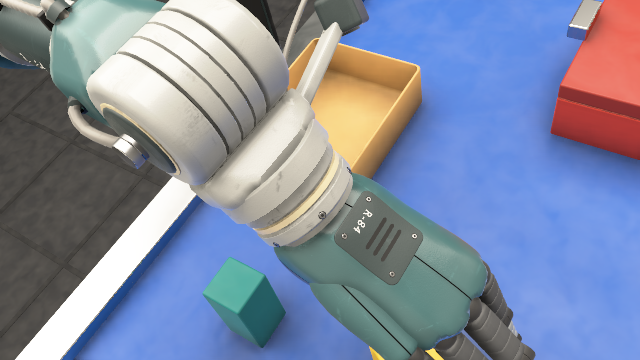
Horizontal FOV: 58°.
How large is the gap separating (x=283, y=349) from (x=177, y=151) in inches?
11.34

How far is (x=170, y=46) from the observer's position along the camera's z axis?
244 millimetres

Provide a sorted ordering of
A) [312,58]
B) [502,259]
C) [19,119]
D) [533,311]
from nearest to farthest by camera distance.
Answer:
[312,58] → [533,311] → [502,259] → [19,119]

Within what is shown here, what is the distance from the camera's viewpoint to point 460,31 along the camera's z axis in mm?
673

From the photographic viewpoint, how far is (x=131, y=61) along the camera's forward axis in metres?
0.243

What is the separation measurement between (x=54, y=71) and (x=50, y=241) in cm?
161.7

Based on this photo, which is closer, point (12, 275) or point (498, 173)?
point (498, 173)

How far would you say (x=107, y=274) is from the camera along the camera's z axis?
544 mm

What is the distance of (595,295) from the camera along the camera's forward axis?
0.465 m

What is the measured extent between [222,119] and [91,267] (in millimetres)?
1559

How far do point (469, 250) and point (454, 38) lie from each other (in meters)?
0.415

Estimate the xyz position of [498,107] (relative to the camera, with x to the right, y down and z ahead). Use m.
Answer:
(0.183, -0.074, 0.596)

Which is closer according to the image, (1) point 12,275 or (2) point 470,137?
(2) point 470,137

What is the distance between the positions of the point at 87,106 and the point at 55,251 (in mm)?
1593

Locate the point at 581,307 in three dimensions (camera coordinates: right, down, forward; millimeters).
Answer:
(207, 101, 461)

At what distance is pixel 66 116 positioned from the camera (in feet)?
6.788

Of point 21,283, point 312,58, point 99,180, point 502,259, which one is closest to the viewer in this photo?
point 312,58

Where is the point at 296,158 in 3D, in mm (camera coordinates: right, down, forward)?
(-11, -10, 266)

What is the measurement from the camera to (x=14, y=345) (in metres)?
1.555

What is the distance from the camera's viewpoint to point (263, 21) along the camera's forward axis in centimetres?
118.0

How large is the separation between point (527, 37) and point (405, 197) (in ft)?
0.818

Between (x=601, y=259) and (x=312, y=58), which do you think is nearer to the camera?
(x=312, y=58)

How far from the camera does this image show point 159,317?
1.719 ft
